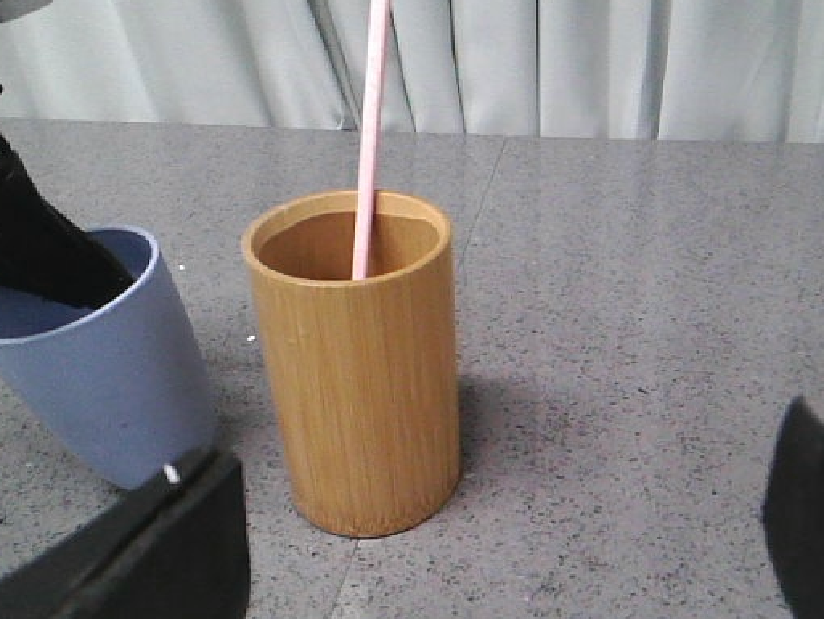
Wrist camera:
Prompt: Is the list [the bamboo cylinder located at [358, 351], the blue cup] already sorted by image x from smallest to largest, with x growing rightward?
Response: No

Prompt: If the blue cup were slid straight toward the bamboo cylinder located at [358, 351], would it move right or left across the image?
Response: Right

